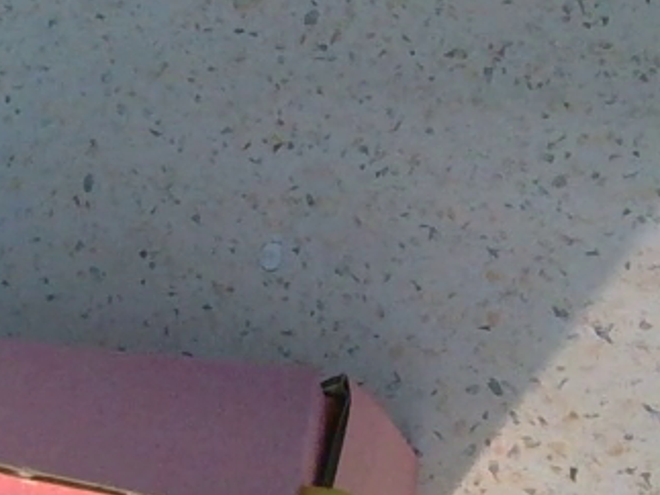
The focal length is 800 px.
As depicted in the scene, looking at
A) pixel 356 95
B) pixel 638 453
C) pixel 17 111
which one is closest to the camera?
pixel 638 453

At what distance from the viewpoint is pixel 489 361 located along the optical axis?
220 millimetres

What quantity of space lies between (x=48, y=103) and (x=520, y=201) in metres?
0.150

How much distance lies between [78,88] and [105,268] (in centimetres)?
5.9

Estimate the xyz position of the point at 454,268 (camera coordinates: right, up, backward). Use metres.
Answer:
(0.034, -0.006, -0.224)

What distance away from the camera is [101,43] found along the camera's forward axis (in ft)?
0.821

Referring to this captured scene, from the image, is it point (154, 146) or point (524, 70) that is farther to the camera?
point (154, 146)

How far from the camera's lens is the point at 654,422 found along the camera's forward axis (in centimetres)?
21.1

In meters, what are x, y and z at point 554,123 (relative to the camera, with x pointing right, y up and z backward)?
(0.061, 0.034, -0.221)

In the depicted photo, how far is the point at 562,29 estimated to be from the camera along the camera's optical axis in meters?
0.223

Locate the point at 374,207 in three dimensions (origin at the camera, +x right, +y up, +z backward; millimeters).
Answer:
(13, 11, -229)

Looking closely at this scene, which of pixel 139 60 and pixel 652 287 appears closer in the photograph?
pixel 652 287

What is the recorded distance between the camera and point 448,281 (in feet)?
0.734

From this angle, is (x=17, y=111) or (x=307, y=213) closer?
(x=307, y=213)

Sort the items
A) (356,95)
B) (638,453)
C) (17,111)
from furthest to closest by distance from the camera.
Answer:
(17,111)
(356,95)
(638,453)

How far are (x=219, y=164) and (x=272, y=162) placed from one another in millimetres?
17

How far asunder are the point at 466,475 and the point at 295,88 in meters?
0.120

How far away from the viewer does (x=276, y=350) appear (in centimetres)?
23.2

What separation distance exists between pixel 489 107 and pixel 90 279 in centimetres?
13.0

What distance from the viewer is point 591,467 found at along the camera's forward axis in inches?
8.40

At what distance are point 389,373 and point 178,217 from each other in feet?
0.255

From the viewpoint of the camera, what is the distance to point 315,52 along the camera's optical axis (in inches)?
9.29

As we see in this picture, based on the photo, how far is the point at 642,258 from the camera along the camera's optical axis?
0.704 ft
